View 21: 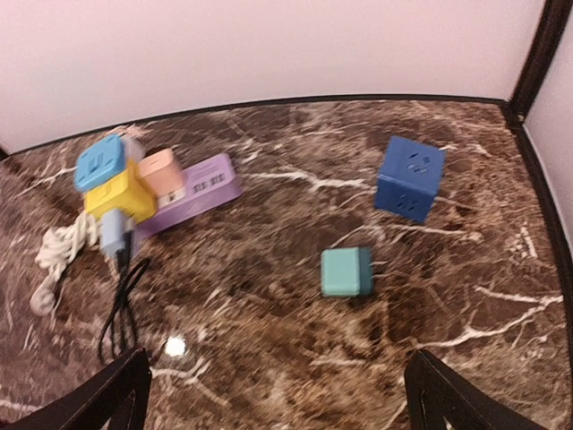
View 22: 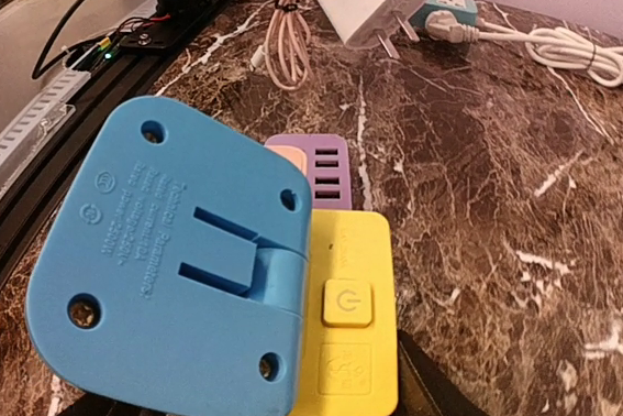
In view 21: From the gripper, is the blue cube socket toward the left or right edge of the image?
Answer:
right
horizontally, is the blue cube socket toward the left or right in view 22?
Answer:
left
